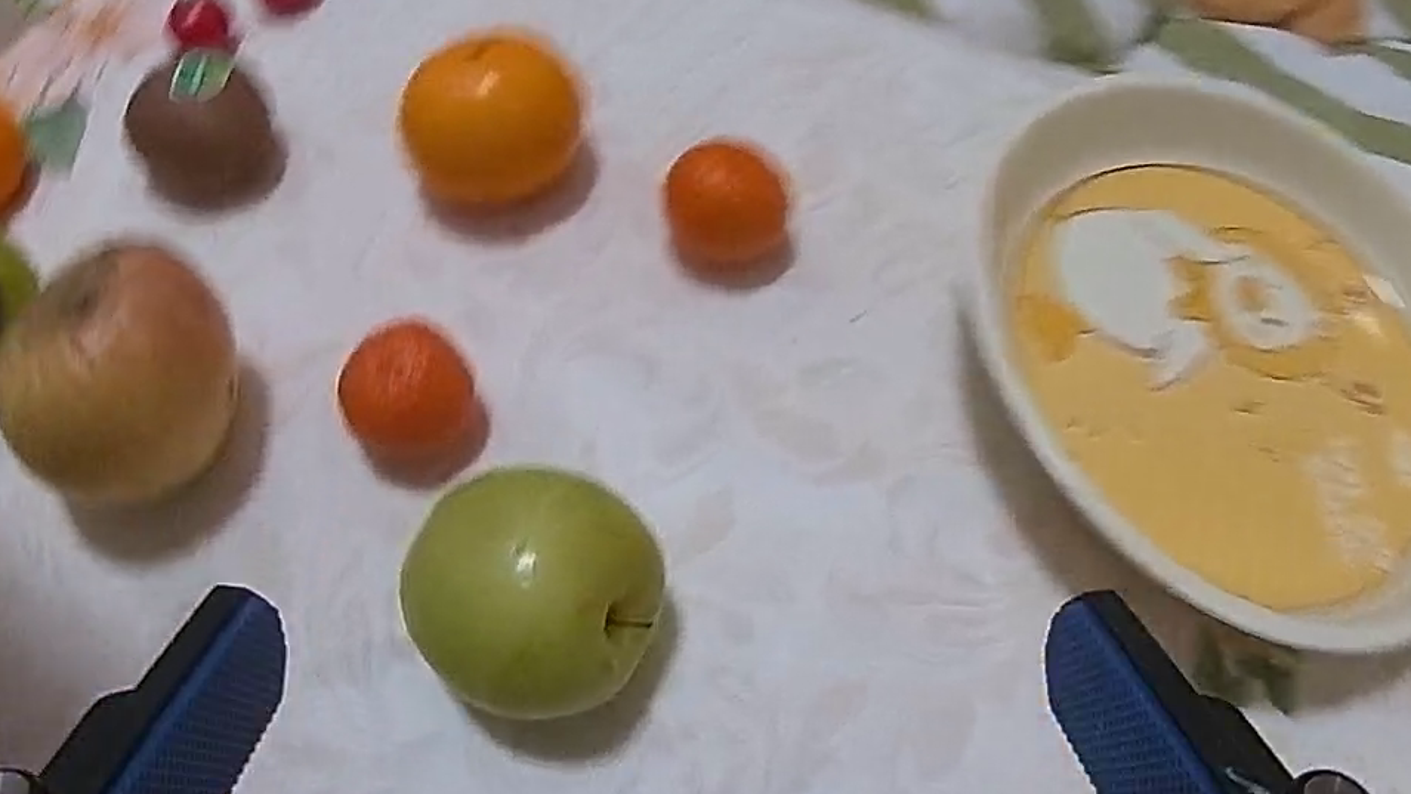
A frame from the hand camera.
Determine the physical width of the green apple at (528, 578). -> About 5.2 centimetres
Say the depth of the green apple at (528, 578). -> About 16.5 centimetres
